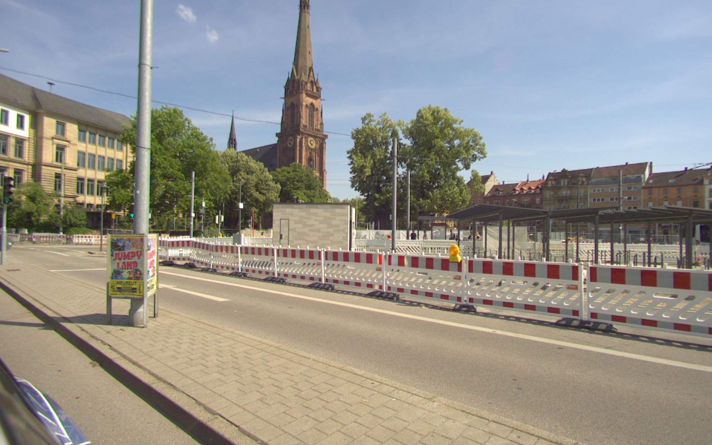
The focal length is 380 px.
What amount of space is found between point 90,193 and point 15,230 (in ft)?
51.2

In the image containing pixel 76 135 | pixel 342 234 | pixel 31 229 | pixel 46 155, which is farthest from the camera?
pixel 76 135

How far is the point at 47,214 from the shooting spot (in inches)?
2079

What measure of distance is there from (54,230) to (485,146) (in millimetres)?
60817

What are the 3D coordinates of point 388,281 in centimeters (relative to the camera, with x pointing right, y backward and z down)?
(104, -1236, 184)

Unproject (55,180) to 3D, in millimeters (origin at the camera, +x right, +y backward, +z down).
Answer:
(-47921, -60691, -6504)

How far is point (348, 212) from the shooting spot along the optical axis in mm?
18039

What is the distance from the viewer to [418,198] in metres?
55.9

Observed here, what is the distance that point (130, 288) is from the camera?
32.2 feet

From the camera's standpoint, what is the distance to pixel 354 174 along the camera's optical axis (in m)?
60.9

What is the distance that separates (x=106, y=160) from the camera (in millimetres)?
69204

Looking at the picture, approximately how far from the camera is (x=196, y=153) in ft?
190

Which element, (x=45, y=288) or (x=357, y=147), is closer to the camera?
(x=45, y=288)

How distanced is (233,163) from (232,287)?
2501 inches

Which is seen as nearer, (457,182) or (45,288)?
(45,288)

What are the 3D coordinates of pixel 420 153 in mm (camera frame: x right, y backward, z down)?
(9444, -56049, -9891)

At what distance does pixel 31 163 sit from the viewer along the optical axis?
192 feet

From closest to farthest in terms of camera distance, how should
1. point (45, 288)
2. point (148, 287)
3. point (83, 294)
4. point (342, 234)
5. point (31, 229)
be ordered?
point (83, 294), point (45, 288), point (148, 287), point (342, 234), point (31, 229)

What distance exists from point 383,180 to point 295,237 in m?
50.9

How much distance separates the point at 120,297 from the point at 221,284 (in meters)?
3.78

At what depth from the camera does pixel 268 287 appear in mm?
11000

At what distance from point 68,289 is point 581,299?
1197 cm
